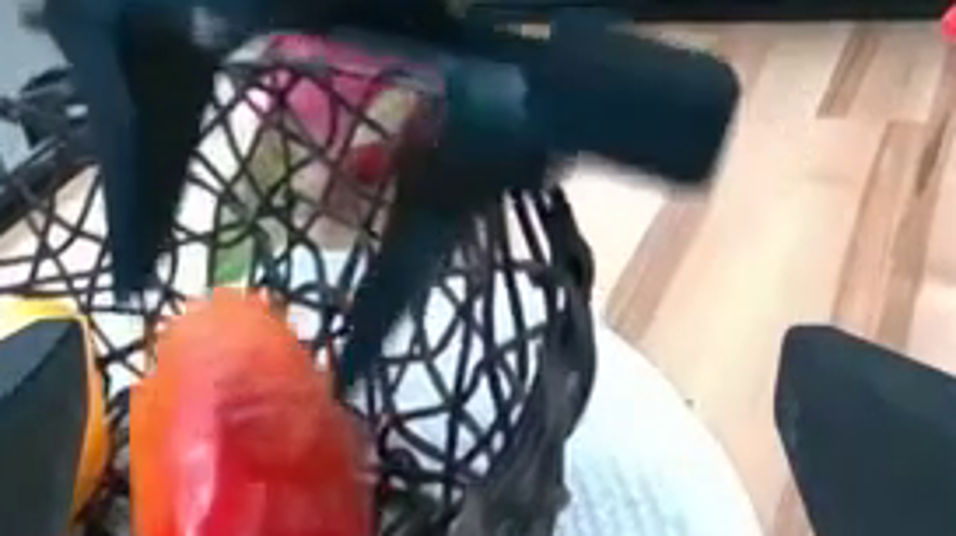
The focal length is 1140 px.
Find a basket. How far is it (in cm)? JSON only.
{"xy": [1, 218], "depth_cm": 58.6}
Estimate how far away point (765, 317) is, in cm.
38.7
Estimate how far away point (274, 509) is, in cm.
26.3
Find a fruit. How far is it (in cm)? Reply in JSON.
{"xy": [250, 481], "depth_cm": 26.6}
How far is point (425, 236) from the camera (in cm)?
25.1
